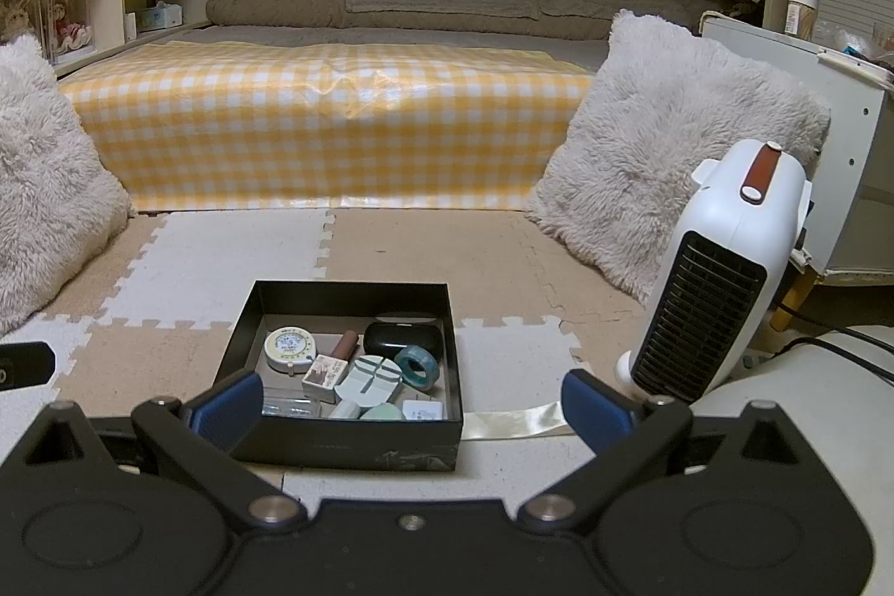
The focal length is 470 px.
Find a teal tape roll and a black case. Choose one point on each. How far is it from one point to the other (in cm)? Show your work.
Teal tape roll: at (417, 367), depth ~ 44.3 cm
Black case: at (404, 337), depth ~ 46.0 cm
Gap in the image plane ~ 2.9 cm
Depth gap = 46.0 - 44.3 = 1.7 cm
Total distance = sqrt(gap in the image plane**2 + depth gap**2) = sqrt(2.9**2 + 1.7**2) = 3.4 cm
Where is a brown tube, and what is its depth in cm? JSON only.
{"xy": [346, 344], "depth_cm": 46.2}
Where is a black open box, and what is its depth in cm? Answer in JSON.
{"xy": [351, 444], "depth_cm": 33.6}
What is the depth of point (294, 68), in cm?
64.9
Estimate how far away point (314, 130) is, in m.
0.659
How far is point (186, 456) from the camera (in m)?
0.063
